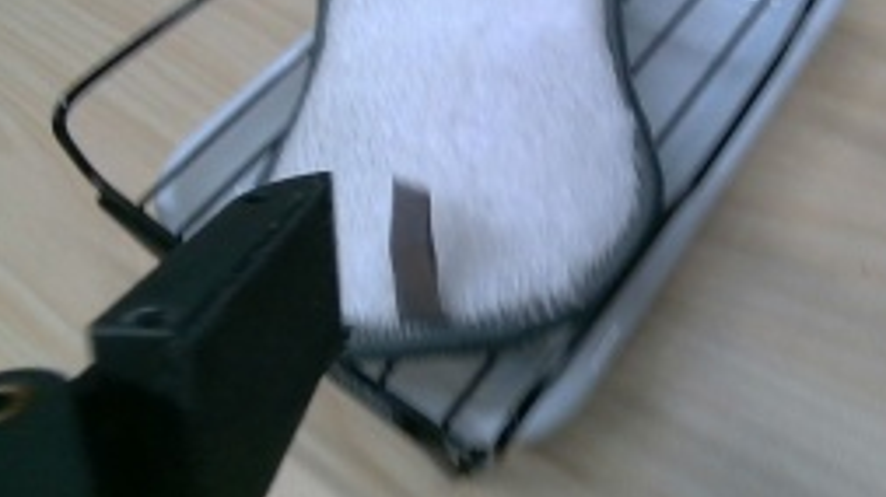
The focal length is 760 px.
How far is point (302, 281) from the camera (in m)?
0.08
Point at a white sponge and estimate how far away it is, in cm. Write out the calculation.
Location: (467, 99)
Edge pixels: (304, 106), (625, 80)
Apparent size = √((625 − 304)² + (106 − 80)²) = 322 px
Physical size ≈ 8.0 cm
Distance from the camera = focal length × physical size / apparent size = 760 × 8.0 / 322 = 18.9 cm
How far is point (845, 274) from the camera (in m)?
0.20
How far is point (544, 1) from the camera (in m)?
0.19
